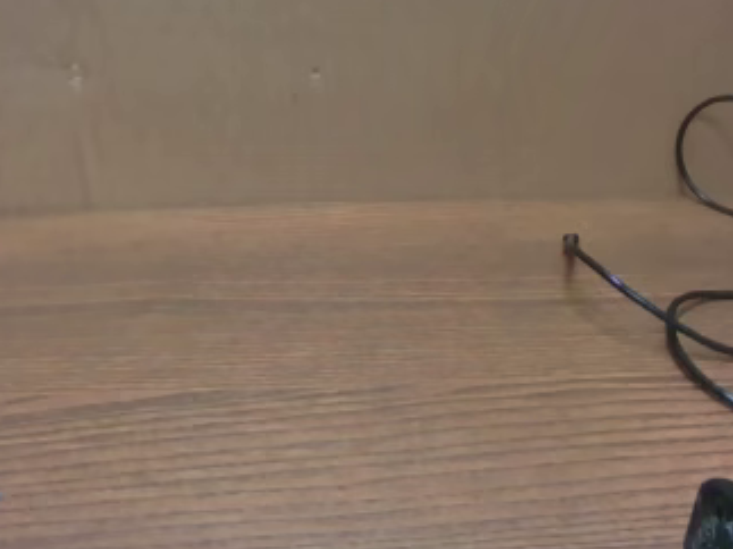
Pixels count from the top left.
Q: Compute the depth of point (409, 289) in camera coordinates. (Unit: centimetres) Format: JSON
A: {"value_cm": 50.3}
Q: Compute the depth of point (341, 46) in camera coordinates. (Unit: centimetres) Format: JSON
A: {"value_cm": 57.5}
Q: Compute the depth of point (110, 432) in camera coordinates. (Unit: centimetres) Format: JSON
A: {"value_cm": 37.5}
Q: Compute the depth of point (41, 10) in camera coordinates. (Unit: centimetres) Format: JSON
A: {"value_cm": 54.6}
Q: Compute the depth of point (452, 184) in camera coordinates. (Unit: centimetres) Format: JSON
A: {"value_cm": 63.6}
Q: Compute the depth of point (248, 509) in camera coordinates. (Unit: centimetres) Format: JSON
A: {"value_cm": 33.1}
